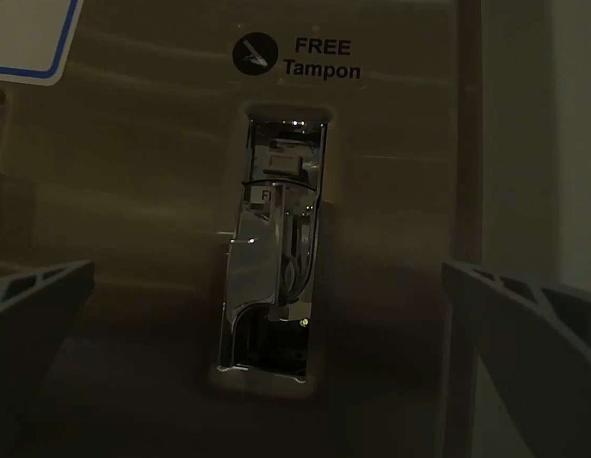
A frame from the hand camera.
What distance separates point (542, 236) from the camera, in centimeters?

20.9 centimeters

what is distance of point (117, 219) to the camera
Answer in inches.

6.9 inches

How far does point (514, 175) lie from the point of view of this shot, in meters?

0.212 meters

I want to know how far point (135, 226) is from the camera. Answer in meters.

0.174 meters

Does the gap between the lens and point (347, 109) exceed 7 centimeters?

yes

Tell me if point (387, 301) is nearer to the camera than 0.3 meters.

yes

